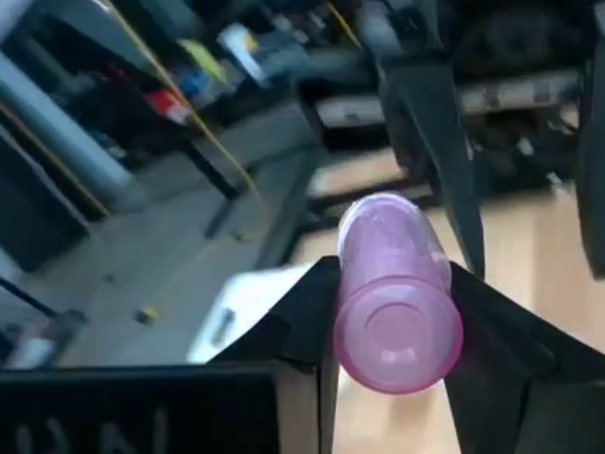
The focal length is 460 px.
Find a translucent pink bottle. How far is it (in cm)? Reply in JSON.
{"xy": [391, 300], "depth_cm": 7.9}
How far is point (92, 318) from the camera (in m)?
3.303
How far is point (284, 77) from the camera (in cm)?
211.6
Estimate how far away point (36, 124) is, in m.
4.311
